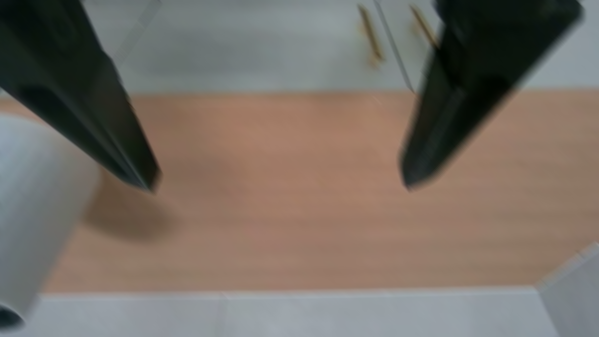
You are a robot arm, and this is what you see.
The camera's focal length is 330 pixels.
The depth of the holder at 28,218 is 34.7 centimetres.
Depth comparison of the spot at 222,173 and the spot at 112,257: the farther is the spot at 112,257.
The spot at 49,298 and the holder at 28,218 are 69.0 centimetres apart.
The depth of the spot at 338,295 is 83.5 centimetres.
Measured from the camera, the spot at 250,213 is 55.6 centimetres away.
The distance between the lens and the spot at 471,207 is 54.5 centimetres.
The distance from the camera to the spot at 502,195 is 51.9 centimetres.
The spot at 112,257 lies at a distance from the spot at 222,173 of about 39.2 centimetres.
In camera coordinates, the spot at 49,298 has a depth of 85.0 centimetres.
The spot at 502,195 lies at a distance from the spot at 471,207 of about 5.1 centimetres.
